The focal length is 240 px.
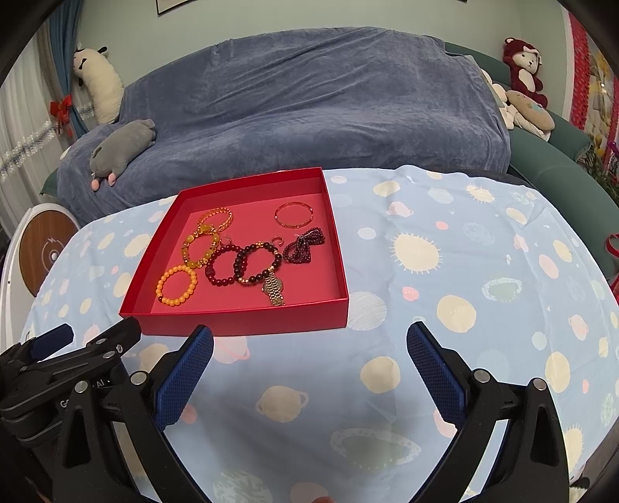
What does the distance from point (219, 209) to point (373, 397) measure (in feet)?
1.133

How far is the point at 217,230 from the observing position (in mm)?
332

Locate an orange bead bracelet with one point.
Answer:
(177,285)

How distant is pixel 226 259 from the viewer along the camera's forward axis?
0.983 ft

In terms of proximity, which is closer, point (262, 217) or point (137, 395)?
point (137, 395)

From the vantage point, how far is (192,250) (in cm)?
31.9

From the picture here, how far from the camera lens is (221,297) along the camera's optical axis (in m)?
0.259

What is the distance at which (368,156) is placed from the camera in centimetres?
79.7

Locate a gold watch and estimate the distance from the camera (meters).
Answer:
(275, 292), 0.249 meters

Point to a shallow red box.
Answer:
(248, 323)

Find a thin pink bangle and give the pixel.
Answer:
(294, 215)

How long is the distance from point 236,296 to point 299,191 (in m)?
0.202

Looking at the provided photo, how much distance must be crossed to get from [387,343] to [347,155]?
745 millimetres

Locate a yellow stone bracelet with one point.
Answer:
(199, 250)

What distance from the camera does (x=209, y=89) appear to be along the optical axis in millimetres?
953

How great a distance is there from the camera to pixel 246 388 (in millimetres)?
187

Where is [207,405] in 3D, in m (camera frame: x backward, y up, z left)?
(-0.175, -0.132, 0.094)

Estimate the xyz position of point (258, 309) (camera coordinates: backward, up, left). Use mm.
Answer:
(-186, -39, 42)

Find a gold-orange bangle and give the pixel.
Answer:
(217, 218)

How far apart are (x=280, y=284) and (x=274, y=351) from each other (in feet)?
0.245

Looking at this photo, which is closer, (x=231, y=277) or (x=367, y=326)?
(x=367, y=326)

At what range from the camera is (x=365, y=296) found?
24.3cm

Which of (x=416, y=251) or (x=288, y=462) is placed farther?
(x=416, y=251)
